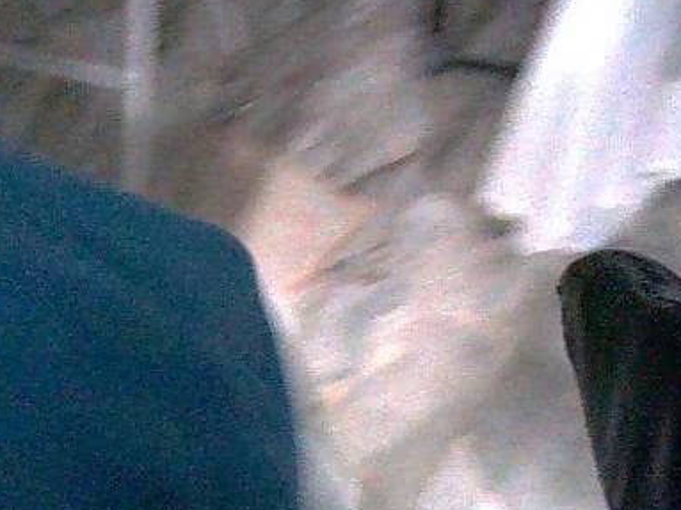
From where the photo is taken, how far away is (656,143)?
83.3cm

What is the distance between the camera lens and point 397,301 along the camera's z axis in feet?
3.180

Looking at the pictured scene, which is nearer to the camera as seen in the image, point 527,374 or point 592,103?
point 592,103

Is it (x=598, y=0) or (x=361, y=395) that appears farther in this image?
(x=361, y=395)

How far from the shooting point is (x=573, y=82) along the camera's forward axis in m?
0.694

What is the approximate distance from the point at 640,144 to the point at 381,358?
0.401m

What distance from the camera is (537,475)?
2.737 feet

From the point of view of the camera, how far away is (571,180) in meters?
0.764

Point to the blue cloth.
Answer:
(11, 425)

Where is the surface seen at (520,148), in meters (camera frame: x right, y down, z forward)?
(0.188, -0.112, 0.751)

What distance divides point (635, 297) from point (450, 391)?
2.731ft

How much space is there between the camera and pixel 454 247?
3.356 ft

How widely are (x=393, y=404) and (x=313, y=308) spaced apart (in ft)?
0.562

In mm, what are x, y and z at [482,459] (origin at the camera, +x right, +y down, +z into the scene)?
(167, 240, 845)

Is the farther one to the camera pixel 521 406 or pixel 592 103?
pixel 521 406

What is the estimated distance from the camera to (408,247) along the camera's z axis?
102.4 centimetres

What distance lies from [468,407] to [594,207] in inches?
11.20

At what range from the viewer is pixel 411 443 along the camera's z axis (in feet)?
2.809
